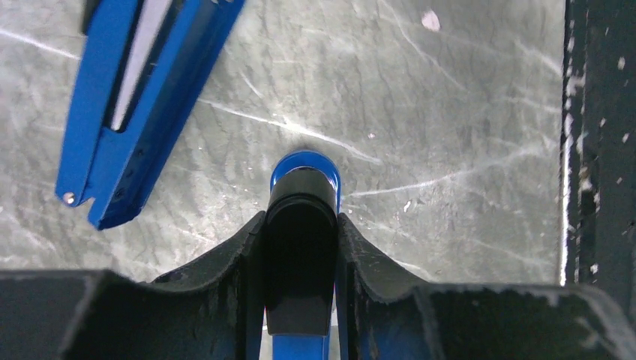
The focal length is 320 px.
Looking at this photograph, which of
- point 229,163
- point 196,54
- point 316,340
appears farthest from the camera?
point 229,163

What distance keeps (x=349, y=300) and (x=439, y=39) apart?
0.486 ft

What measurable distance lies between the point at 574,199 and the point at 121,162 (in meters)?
0.246

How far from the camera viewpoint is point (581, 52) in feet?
0.574

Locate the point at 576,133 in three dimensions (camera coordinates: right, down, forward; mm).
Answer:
(147, -27, 181)

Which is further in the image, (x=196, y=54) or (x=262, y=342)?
(x=262, y=342)

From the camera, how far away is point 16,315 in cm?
3.2

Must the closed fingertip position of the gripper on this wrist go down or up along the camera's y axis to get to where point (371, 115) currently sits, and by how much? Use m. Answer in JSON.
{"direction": "up", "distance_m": 0.054}

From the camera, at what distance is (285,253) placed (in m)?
0.122

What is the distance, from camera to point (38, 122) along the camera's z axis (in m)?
0.182

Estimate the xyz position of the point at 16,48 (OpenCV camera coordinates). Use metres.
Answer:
(-0.166, -0.074, 0.177)

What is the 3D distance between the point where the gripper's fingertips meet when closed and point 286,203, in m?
0.034

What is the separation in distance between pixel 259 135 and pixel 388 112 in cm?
7.3

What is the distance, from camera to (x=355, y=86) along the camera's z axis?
17.9 centimetres

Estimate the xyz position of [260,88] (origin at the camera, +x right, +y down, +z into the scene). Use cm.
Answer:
(-3.1, -5.2, 17.9)

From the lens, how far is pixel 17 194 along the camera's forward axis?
0.616ft

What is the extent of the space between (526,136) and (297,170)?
0.135m

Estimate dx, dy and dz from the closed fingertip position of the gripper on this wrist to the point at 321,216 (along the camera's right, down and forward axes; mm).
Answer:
(8, -5, -32)

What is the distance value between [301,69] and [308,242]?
102 millimetres

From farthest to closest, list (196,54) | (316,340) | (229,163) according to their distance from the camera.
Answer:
(229,163) → (196,54) → (316,340)

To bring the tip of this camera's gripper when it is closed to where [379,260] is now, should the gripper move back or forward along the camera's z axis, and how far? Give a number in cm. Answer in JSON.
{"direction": "back", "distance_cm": 5.8}

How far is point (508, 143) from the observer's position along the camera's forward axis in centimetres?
18.2

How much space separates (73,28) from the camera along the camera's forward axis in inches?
6.91

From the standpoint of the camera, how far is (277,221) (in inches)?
4.64

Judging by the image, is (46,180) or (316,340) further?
(46,180)

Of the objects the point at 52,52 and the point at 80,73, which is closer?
the point at 80,73

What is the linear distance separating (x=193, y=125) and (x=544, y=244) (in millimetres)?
216
